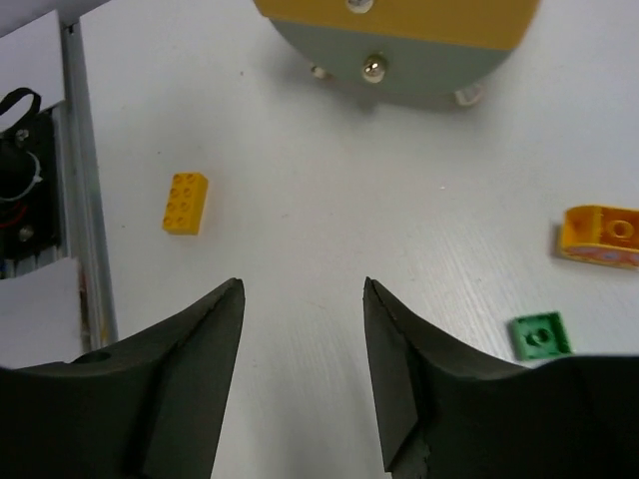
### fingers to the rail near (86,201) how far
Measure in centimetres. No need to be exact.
42

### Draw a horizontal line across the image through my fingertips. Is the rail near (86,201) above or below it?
above

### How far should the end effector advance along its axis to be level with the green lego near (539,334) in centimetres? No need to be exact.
5

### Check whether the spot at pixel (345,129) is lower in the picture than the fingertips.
no

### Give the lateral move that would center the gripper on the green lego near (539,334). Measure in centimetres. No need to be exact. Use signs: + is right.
+17

